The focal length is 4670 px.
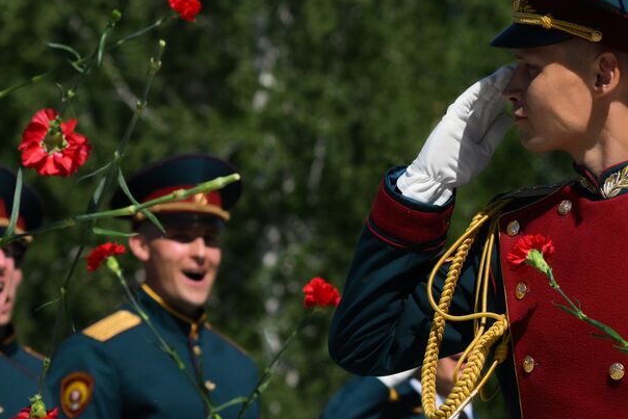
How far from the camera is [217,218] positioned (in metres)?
16.6

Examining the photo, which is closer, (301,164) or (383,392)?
(383,392)

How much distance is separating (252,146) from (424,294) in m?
34.4

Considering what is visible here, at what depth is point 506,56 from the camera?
36.6m

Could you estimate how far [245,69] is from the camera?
4608cm

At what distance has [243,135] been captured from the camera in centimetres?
4463

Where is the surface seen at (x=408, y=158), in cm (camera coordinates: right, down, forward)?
(92, -50, 4569)

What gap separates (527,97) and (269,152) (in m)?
35.0

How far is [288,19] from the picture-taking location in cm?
4793

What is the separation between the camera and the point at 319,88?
45.3 meters

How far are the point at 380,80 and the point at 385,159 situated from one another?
58.7 inches

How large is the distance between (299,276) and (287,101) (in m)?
1.96

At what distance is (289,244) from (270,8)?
2504mm

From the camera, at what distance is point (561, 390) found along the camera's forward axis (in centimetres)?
1001

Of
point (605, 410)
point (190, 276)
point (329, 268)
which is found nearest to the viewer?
point (605, 410)

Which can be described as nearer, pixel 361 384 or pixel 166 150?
pixel 361 384

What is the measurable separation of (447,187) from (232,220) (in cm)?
3517

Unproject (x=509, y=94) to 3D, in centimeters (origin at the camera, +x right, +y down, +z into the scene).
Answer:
(43, -26, 1037)

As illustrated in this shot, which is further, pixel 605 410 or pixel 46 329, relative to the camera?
pixel 46 329

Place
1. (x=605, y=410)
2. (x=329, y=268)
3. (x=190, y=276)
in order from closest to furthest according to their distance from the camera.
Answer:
(x=605, y=410) < (x=190, y=276) < (x=329, y=268)

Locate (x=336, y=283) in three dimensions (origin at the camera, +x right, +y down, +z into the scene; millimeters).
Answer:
(216, 713, 45155)

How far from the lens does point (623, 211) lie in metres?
10.1

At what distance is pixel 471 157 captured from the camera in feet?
34.2
